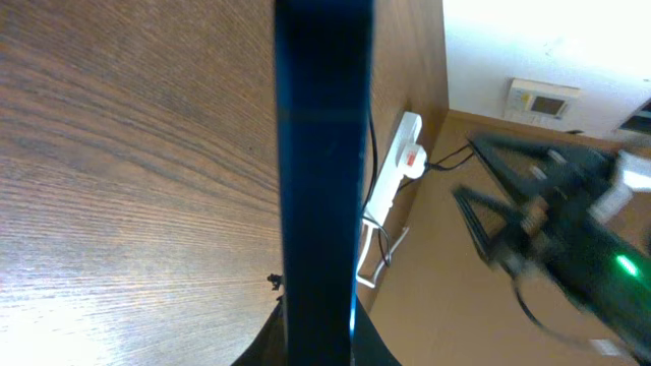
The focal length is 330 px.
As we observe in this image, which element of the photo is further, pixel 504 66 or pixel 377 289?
pixel 377 289

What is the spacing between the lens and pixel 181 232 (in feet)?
0.720

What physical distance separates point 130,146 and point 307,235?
15.7 cm

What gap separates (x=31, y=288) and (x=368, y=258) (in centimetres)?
57.8

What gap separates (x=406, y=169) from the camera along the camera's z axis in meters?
0.543

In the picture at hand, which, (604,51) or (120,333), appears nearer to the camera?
(120,333)

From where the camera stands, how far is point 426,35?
0.544 m

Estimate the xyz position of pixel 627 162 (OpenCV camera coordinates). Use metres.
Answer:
(0.241, -0.017, 0.262)

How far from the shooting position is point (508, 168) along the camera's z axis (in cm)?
25.2

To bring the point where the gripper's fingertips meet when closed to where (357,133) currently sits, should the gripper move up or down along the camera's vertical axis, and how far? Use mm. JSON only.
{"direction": "up", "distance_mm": 41}

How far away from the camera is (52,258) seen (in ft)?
0.508

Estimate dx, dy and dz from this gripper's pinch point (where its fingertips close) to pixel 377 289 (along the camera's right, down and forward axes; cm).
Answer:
(13.8, 24.7, 78.1)

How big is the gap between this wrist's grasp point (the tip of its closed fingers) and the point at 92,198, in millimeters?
136

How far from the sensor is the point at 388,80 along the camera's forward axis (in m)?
0.459

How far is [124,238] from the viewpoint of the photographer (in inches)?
7.26

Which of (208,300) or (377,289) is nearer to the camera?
(208,300)

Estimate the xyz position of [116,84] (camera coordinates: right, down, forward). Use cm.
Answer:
(-10.0, -4.7, 15.5)

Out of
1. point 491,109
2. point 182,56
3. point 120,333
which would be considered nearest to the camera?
point 182,56

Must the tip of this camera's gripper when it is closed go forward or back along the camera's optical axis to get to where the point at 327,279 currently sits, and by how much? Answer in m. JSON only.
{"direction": "back", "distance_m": 0.040}

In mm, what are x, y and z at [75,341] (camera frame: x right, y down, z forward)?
(-137, 86, 179)

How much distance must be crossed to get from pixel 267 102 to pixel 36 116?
0.474ft

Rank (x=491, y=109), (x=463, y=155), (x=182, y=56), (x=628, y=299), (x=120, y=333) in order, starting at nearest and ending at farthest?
1. (x=182, y=56)
2. (x=120, y=333)
3. (x=628, y=299)
4. (x=491, y=109)
5. (x=463, y=155)

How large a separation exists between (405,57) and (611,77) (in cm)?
40.1

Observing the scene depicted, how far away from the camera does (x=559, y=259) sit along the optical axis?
9.81 inches

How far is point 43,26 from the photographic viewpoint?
0.414 ft

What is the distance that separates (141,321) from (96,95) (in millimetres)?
148

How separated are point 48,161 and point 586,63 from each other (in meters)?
0.742
